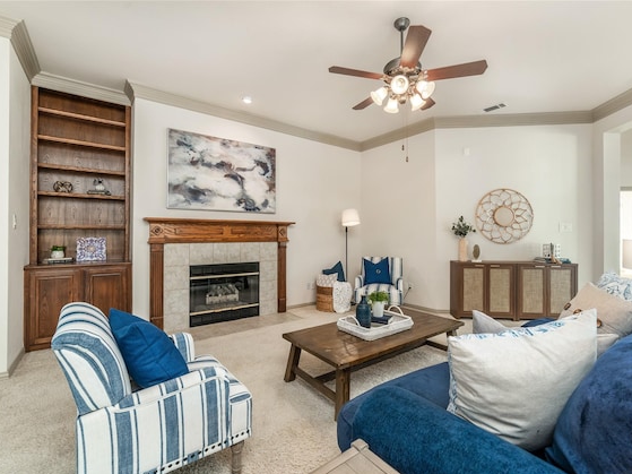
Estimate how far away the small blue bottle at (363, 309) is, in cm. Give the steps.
Edge pixels: (364, 295), (364, 327)
Actual span ≈ 25.9 cm
Span in the image = 327 - 295 = 32 px
Focal length ≈ 310 px
Distance = focal length * actual span / span in the image = 310 * 25.9 / 32 = 250.9 cm
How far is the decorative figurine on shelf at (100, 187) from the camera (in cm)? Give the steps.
Edge pixels: (87, 192), (111, 192)
Actual span ≈ 28.4 cm
Span in the image = 111 - 87 = 24 px
Distance = focal length * actual span / span in the image = 310 * 28.4 / 24 = 366.8 cm
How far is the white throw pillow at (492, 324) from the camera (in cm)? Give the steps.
Edge pixels: (472, 329), (508, 328)
Actual span ≈ 18.0 cm
Span in the image = sqrt((508 - 472)^2 + (329 - 328)^2) = 36 px
Distance = focal length * actual span / span in the image = 310 * 18.0 / 36 = 155.0 cm
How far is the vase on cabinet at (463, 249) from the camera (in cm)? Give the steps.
Edge pixels: (463, 237), (463, 261)
Actual span ≈ 34.2 cm
Span in the image = 261 - 237 = 24 px
Distance = focal length * actual span / span in the image = 310 * 34.2 / 24 = 441.8 cm
